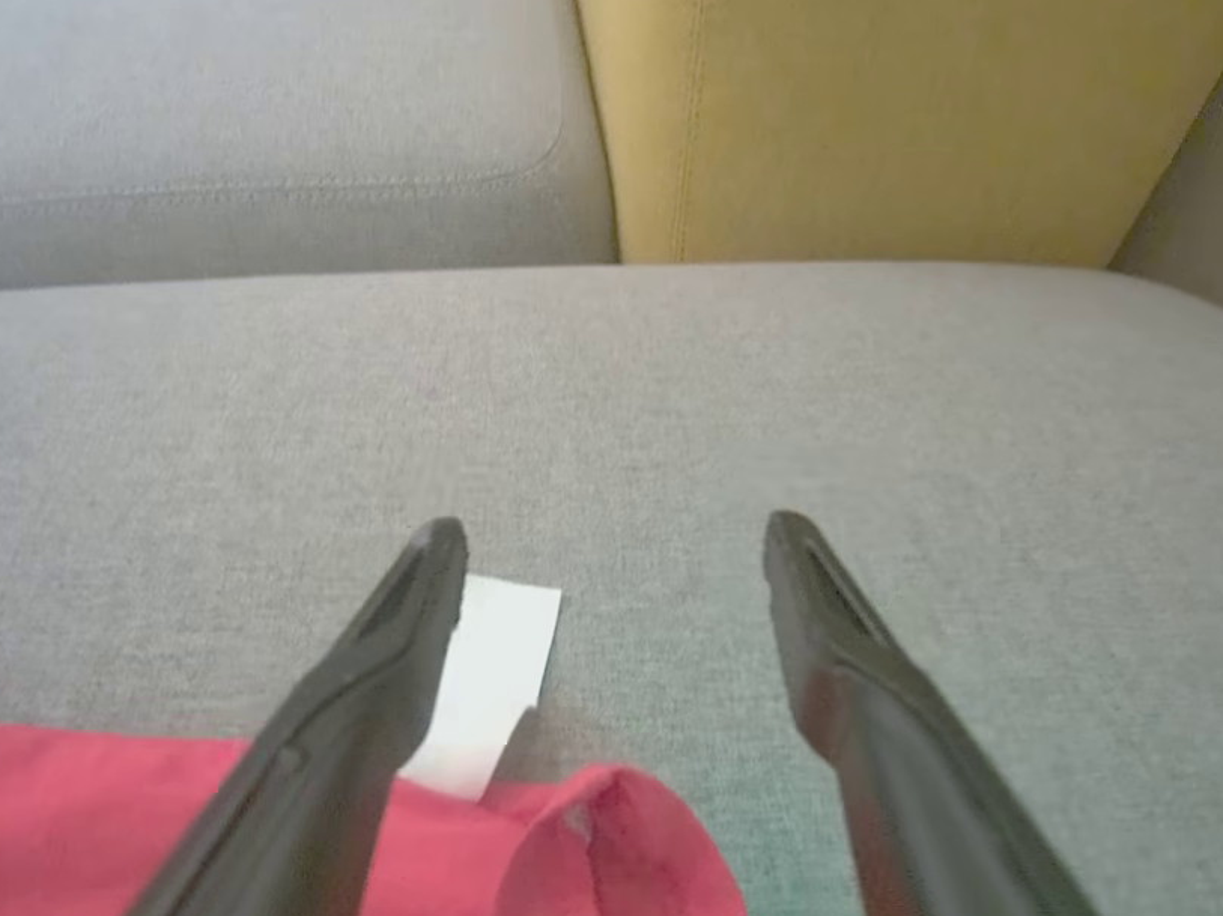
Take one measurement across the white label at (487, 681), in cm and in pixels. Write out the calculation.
Physical span ~ 5.5 cm
Opposite edges: (449, 794), (521, 583)
Span in the image = sqrt((521 - 449)**2 + (794 - 583)**2) = 223 px
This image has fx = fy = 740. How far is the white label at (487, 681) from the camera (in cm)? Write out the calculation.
Depth = focal length * physical span / span in the image = 740 * 5.5 / 223 = 18.3 cm
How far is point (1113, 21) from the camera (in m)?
0.337
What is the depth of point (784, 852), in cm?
15.7
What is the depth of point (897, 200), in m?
0.401
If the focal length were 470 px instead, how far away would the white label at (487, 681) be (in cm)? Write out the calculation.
Depth = focal length * physical span / span in the image = 470 * 5.5 / 223 = 11.6 cm
